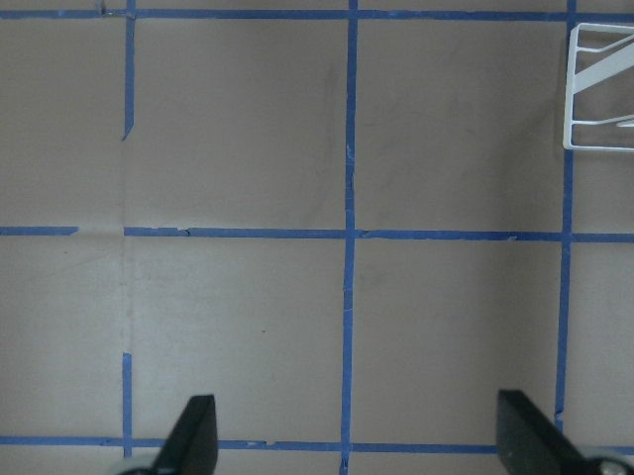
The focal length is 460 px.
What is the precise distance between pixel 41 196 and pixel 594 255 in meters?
0.61

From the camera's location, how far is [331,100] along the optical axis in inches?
19.73

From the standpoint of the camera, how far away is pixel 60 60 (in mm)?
504

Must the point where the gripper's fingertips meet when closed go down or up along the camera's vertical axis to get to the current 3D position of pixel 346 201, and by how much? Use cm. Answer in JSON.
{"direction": "up", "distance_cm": 9.7}

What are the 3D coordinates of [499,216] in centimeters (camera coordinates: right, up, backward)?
(19.7, 2.3, -50.4)

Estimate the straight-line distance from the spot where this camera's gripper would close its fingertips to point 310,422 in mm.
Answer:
387

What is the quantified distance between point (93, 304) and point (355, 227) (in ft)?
1.00

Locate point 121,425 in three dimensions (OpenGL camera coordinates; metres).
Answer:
(-0.223, -0.212, -0.520)

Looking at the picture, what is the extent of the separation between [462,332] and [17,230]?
0.51 m

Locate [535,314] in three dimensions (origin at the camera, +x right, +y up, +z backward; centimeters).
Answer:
(23.8, -8.5, -50.8)

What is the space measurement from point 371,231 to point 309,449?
0.838ft

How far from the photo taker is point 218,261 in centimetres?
51.1

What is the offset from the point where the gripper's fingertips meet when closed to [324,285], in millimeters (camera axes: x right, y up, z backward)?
(-6, 5, -350)

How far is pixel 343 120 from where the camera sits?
50.2 centimetres

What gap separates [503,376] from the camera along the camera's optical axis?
0.51 meters

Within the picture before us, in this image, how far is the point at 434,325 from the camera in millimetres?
510

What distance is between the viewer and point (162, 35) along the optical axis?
1.643ft

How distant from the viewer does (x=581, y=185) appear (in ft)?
1.64

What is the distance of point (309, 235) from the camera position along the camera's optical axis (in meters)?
0.51

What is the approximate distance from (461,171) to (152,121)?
342 mm

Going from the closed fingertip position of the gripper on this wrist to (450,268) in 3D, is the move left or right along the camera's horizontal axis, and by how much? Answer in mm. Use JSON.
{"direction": "right", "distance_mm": 132}

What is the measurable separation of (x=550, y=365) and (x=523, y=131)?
0.854 feet
